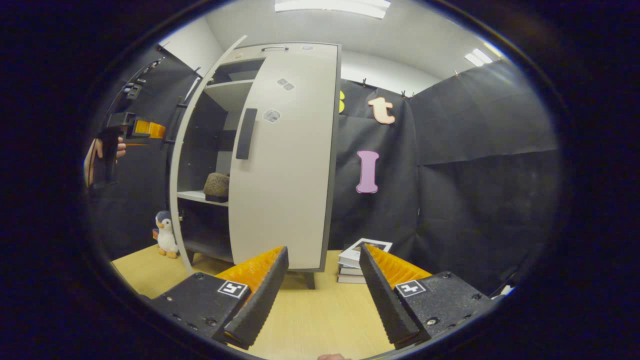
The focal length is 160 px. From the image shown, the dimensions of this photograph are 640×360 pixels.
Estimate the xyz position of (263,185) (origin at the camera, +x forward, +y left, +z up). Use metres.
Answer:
(0.375, 0.140, -0.005)

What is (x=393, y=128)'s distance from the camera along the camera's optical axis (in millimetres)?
977

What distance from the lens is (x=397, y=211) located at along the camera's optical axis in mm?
979

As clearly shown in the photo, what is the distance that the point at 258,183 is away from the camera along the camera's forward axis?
1.219ft

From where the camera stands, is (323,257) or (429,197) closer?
(323,257)

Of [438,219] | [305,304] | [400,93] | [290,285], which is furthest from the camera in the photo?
[400,93]

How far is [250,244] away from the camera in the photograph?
1.211 feet

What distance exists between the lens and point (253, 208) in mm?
372

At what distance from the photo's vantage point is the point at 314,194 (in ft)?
1.325

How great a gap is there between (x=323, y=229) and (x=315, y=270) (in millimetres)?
146

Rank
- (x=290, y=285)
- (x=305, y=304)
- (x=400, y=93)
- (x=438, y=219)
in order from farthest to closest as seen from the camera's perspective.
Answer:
(x=400, y=93)
(x=438, y=219)
(x=290, y=285)
(x=305, y=304)

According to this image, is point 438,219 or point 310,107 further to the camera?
point 438,219

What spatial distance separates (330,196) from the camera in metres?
0.416

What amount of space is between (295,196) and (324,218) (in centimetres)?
10.1

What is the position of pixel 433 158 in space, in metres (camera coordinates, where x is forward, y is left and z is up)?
(0.846, -0.733, 0.190)

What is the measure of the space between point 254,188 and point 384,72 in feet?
5.021

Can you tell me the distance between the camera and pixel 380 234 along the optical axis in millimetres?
980

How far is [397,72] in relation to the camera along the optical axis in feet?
3.446

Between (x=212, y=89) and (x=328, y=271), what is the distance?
0.939 metres

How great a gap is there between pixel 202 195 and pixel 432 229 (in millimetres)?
1250

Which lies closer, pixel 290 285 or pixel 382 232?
pixel 290 285

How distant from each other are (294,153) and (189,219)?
0.475 metres

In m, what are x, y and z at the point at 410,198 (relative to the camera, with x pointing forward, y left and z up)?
(0.971, -0.610, -0.115)
